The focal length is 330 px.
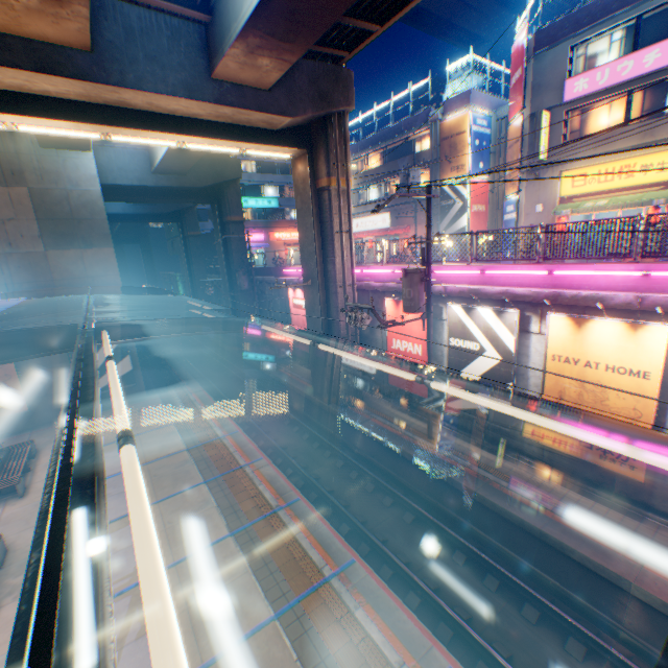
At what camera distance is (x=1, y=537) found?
31.9 ft

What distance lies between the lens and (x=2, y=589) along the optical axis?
8750 millimetres

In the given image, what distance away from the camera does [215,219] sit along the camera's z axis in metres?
27.1

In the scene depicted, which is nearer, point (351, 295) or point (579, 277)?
point (579, 277)

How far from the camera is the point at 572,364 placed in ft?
32.2

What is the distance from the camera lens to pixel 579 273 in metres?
9.90

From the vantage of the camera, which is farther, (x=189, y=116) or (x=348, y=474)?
(x=348, y=474)

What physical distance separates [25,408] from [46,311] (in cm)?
993

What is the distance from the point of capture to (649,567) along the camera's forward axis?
8109 millimetres

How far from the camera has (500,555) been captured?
10.2 metres

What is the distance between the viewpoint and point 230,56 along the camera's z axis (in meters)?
10.1

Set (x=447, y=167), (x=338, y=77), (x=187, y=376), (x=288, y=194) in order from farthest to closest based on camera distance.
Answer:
1. (x=288, y=194)
2. (x=447, y=167)
3. (x=187, y=376)
4. (x=338, y=77)

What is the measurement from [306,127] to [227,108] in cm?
430

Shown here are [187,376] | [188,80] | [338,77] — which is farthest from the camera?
[187,376]

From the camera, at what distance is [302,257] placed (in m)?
17.2

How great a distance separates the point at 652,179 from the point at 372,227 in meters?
23.3

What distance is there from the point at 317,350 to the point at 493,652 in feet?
42.1

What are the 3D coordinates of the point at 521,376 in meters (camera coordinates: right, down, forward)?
(6.64, 1.50, 11.84)

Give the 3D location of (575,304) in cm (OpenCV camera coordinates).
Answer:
(714, -88, 987)

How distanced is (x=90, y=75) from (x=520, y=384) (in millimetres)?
16452

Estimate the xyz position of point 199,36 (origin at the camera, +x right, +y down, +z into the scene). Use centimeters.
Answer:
(-431, -958, 1073)

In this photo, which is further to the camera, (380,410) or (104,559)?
(380,410)

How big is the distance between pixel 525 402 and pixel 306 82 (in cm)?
1474
